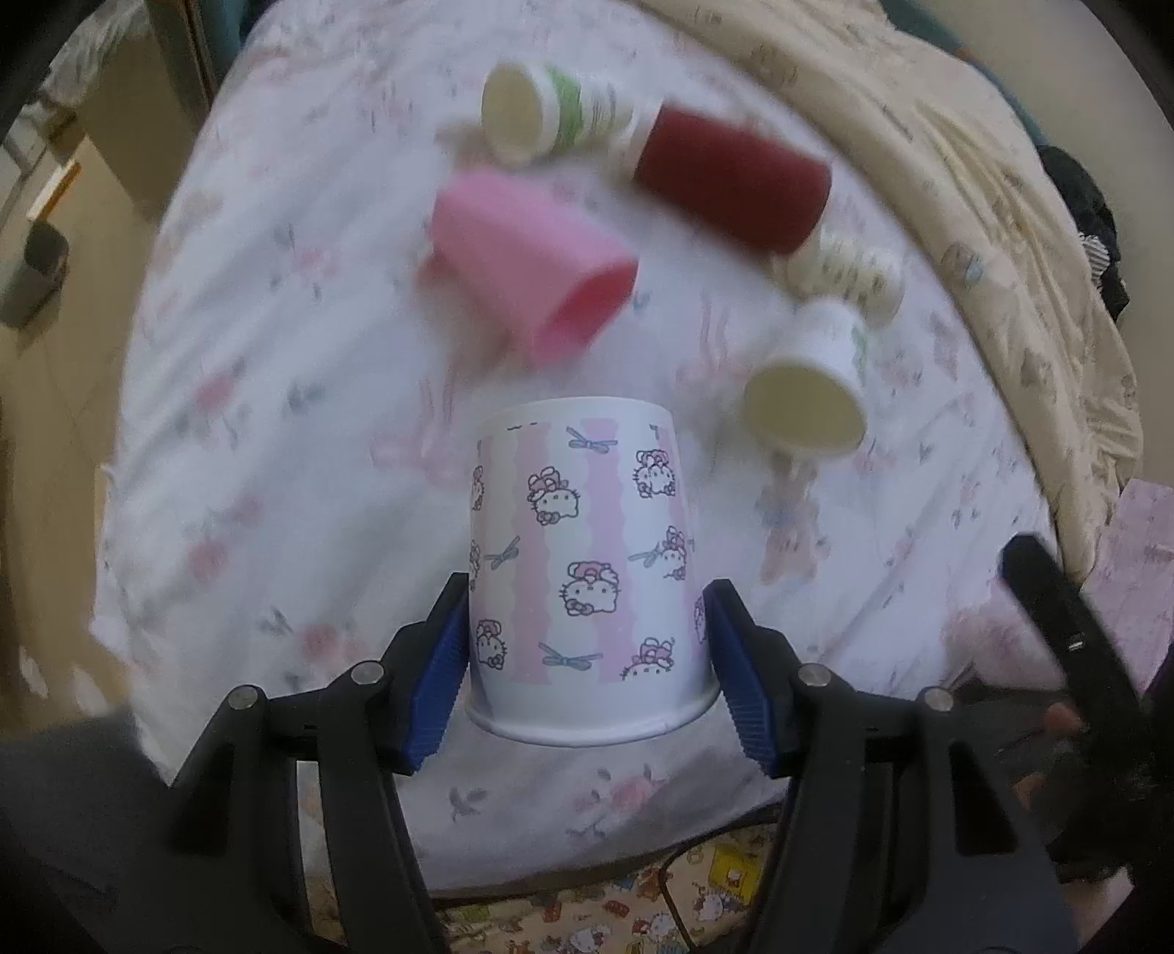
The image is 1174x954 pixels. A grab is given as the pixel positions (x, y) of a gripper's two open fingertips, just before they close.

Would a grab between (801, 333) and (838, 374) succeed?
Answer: No

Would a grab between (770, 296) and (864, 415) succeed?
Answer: Yes

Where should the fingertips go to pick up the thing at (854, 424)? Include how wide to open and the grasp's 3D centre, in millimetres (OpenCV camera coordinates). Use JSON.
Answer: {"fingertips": [[754, 327], [869, 383]], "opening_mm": 87, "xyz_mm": [127, -64, 226]}

